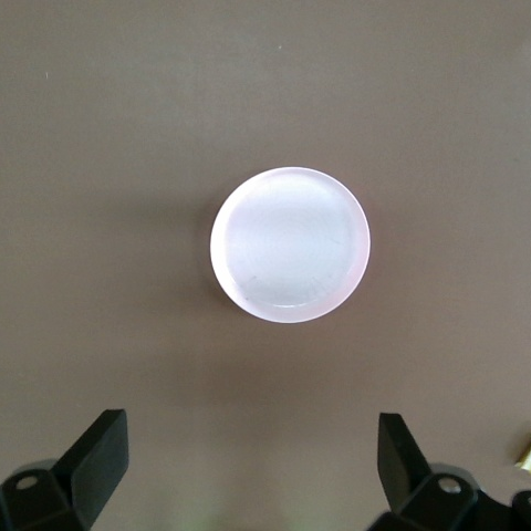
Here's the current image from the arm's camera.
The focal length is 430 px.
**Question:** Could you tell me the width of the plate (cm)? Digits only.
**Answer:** 18.5

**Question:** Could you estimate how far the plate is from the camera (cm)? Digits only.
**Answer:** 50.7

